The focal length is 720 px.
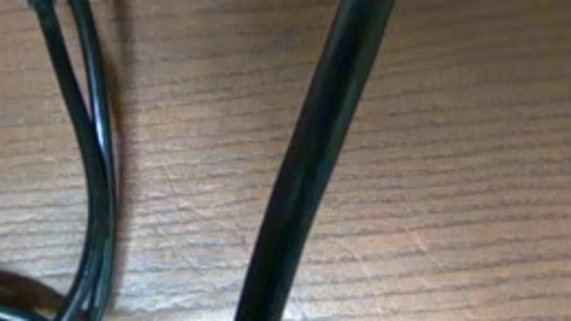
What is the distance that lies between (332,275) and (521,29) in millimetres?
81

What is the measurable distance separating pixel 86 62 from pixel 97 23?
0.012 meters

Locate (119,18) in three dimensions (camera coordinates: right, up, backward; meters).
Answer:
(-0.045, 0.038, -0.189)

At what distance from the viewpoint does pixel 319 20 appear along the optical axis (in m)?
0.191

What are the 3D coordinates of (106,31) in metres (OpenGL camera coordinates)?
(-0.048, 0.034, -0.189)

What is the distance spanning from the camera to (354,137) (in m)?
0.191

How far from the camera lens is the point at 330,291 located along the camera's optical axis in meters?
0.192

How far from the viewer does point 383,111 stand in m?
0.192

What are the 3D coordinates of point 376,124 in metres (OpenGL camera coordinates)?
(0.024, 0.009, -0.192)

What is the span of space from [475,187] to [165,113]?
0.276 feet

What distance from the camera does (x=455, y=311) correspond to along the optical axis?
0.632 feet

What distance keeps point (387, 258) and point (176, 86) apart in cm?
7.2

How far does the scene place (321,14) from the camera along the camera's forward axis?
191 mm

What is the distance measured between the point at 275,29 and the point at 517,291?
9.4 centimetres

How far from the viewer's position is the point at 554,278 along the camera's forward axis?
193 millimetres

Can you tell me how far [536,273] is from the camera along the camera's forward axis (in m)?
0.193

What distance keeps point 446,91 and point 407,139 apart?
0.016 meters

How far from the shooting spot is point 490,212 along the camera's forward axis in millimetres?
193
